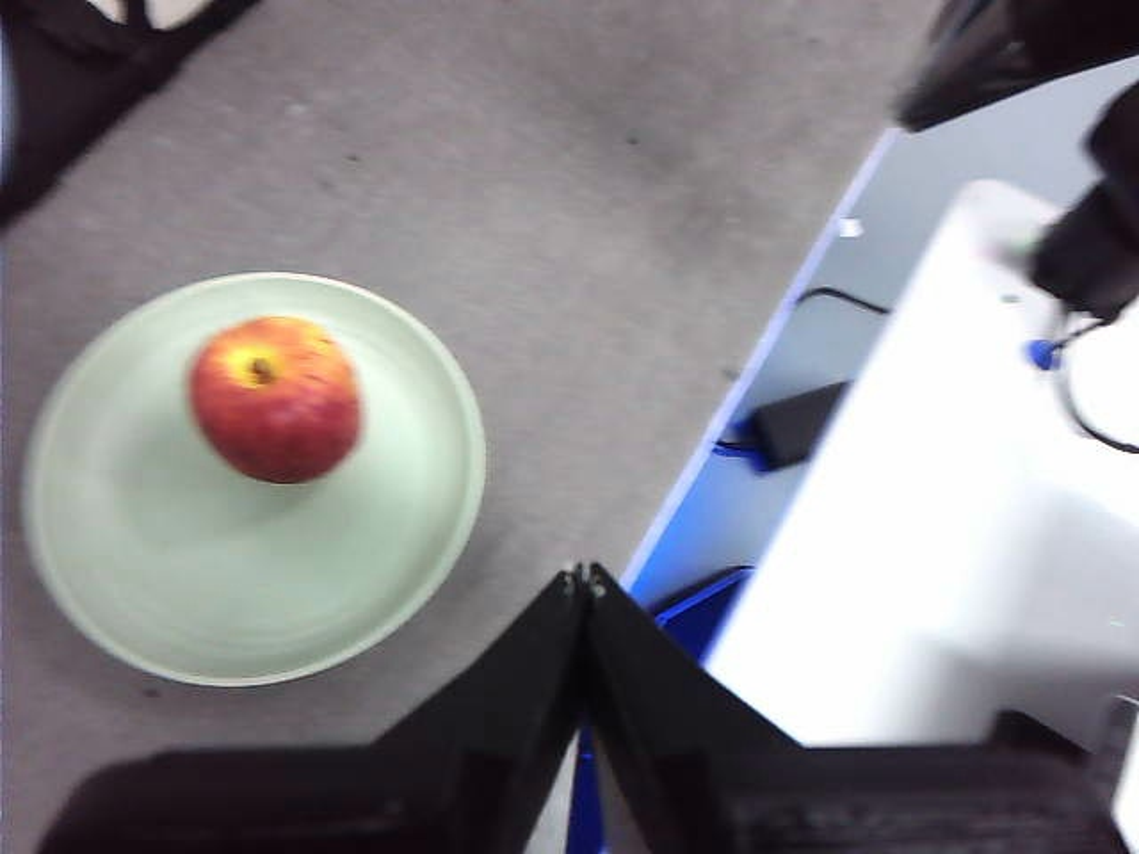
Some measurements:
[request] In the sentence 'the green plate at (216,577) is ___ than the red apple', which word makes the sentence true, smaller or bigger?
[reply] bigger
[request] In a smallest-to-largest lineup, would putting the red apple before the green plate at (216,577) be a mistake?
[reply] no
